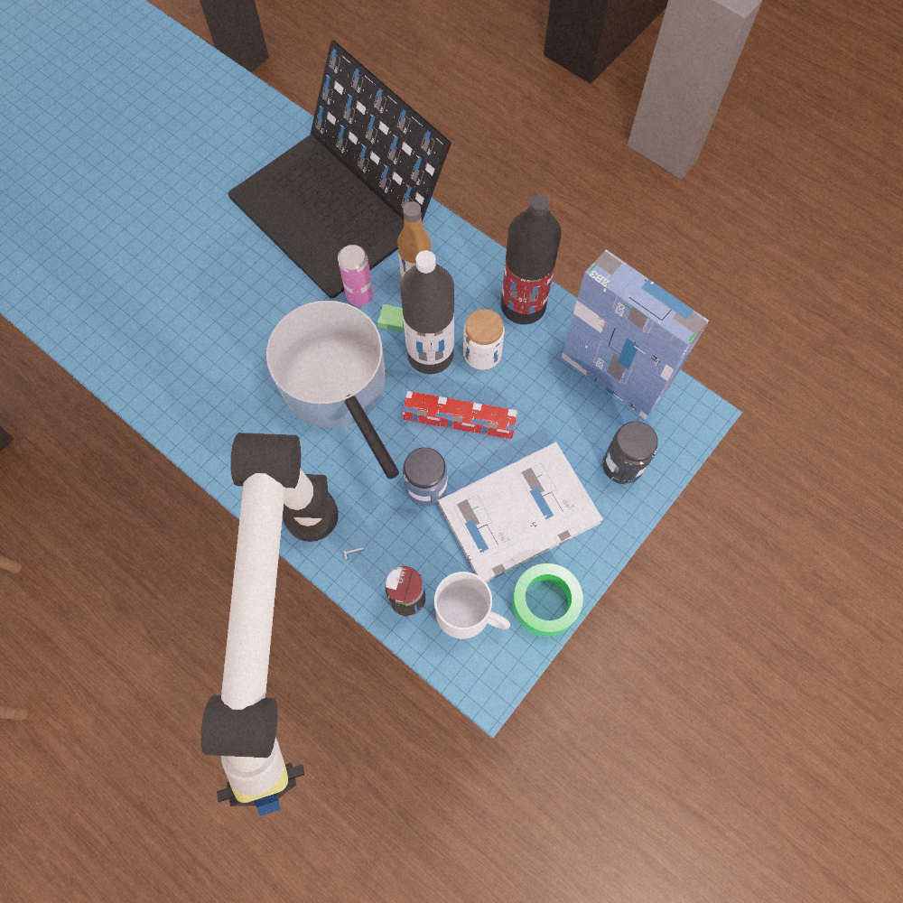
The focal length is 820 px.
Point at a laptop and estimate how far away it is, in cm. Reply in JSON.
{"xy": [346, 174], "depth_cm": 168.3}
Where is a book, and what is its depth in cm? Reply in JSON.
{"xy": [519, 512], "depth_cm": 141.8}
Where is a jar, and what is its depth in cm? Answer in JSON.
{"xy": [630, 452], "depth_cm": 134.6}
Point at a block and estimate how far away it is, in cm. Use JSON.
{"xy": [391, 318], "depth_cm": 155.5}
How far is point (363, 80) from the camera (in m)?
1.557
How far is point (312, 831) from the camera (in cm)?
196.6
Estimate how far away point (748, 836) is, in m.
1.962
